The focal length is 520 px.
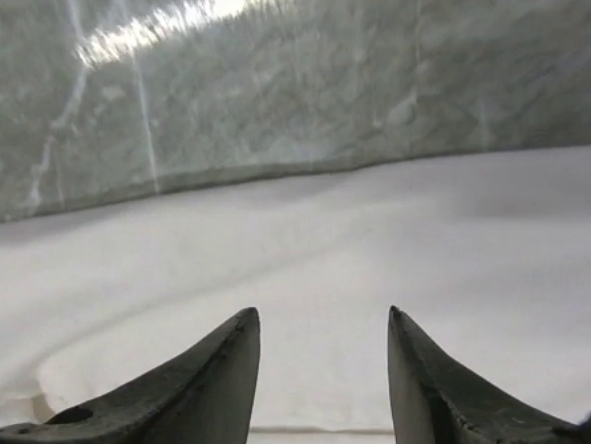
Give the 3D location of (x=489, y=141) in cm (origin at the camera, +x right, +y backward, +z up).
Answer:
(6.4, -16.9, 2.7)

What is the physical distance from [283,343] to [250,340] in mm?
99

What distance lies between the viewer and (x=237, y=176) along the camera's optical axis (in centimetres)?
20.2

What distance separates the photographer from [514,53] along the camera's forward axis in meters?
0.16

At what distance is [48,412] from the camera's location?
0.975ft

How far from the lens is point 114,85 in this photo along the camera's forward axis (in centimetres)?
20.1

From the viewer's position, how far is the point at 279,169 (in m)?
0.20

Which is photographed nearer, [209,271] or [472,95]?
[472,95]

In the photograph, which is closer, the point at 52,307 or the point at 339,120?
the point at 339,120

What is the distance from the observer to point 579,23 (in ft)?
0.48

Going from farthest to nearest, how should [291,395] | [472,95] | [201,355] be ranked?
[291,395]
[472,95]
[201,355]

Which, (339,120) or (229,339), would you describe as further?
(339,120)

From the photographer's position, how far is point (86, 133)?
213mm

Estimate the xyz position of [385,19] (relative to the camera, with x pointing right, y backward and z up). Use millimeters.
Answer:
(28, -163, 62)

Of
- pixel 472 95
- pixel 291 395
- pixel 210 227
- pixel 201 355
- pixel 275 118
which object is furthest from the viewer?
pixel 291 395

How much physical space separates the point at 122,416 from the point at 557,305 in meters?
0.17

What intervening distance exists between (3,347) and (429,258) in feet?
0.75

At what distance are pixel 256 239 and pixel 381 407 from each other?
9.6cm

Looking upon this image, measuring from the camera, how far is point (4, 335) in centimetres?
27.8

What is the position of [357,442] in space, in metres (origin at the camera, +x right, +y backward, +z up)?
(0.030, -0.245, -0.107)

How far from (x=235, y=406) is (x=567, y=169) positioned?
12.8 centimetres

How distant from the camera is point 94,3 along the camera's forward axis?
7.43 inches

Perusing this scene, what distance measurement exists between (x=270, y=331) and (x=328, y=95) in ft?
0.35
